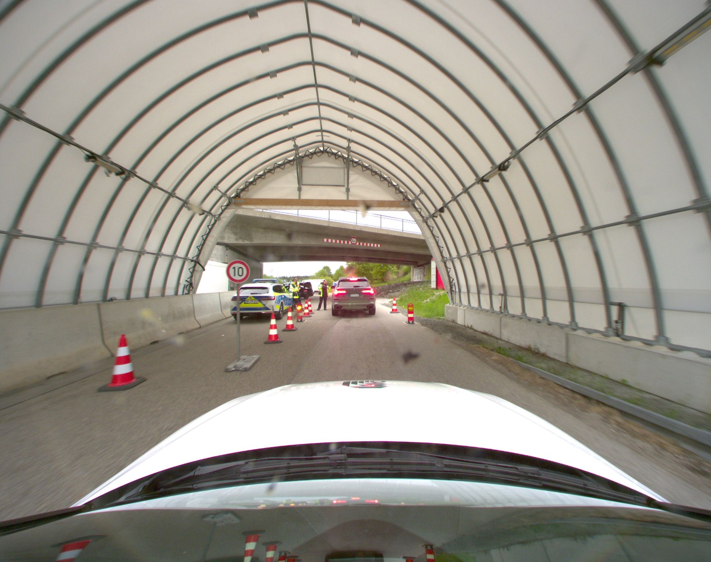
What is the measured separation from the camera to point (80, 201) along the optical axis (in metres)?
5.26

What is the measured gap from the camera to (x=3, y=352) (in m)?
3.92

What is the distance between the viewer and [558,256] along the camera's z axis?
209 inches

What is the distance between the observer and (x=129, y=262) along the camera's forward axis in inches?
279

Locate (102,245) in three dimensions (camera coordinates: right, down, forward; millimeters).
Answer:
(-5962, -776, 6140)

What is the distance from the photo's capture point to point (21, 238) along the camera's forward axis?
456 cm

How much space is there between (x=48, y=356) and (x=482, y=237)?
9.76 meters

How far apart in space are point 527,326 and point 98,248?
32.7 ft

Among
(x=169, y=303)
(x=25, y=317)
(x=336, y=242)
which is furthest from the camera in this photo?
(x=336, y=242)

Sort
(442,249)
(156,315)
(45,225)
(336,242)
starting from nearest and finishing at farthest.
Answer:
(45,225)
(156,315)
(442,249)
(336,242)

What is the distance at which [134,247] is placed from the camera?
7.09 meters

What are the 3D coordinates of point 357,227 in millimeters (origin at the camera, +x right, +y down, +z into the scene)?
(-281, -4209, 22008)

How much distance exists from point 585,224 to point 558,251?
2.89 feet

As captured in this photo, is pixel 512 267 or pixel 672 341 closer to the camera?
pixel 672 341

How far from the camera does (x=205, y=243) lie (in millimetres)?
10288

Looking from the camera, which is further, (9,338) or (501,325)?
(501,325)

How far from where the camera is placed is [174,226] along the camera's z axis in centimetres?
828

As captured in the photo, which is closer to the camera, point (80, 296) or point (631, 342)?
point (631, 342)

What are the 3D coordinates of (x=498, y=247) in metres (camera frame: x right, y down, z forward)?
(3.64, -0.82, 7.04)

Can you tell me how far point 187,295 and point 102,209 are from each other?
5.07m

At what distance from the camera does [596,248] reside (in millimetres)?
4526

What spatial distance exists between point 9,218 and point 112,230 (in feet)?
6.25

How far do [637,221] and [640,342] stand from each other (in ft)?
5.89
